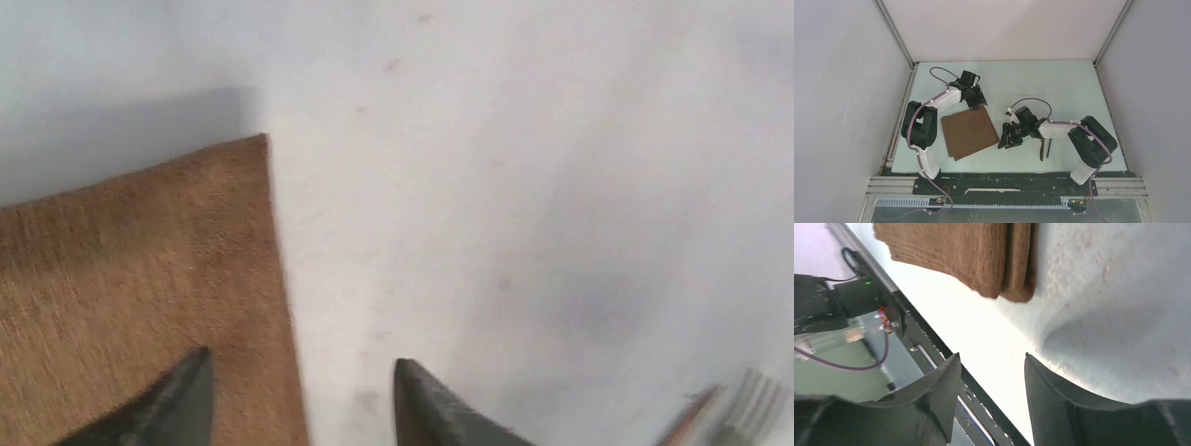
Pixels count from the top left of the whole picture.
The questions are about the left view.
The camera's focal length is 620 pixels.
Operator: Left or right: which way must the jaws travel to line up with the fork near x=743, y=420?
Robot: The answer is right.
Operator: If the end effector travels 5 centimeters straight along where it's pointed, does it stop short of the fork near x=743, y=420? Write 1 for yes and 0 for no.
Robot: 1
